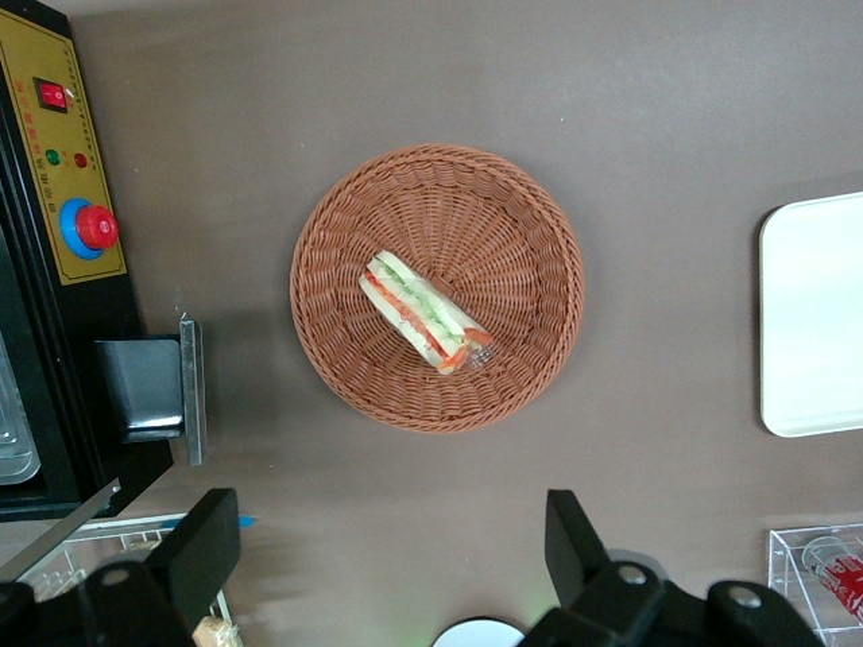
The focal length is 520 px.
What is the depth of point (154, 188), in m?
0.56
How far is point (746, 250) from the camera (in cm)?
55.0
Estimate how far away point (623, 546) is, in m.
0.65
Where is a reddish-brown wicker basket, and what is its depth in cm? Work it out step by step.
Position in the image: (453, 209)
Opposite edges: (335, 186), (540, 391)
Span in pixels = sqrt((540 - 335)**2 + (391 - 186)**2) = 290 px
Physical span ~ 28.9 cm
Distance = focal length * physical span / span in pixels = 520 * 28.9 / 290 = 51.8 cm
